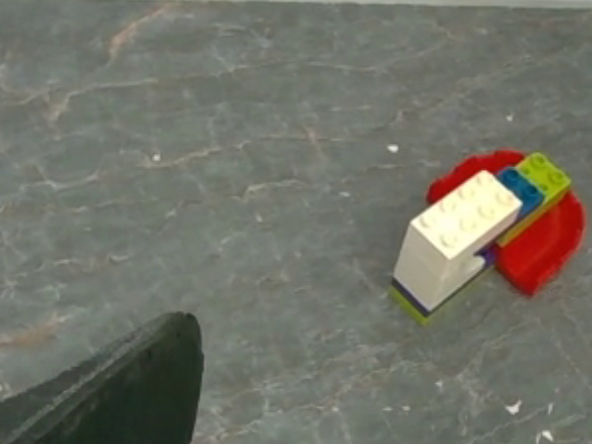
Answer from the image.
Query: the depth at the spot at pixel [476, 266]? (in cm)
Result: The spot at pixel [476, 266] sits about 51.4 centimetres away.
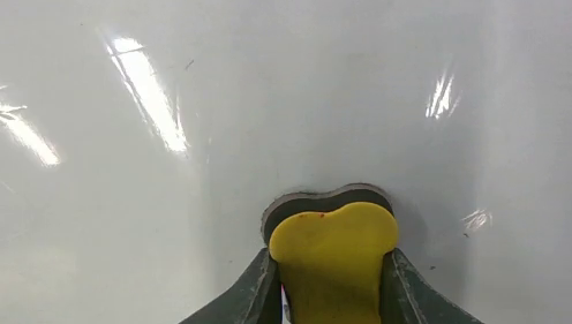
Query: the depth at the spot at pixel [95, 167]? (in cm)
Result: The spot at pixel [95, 167] sits about 16.2 centimetres away.
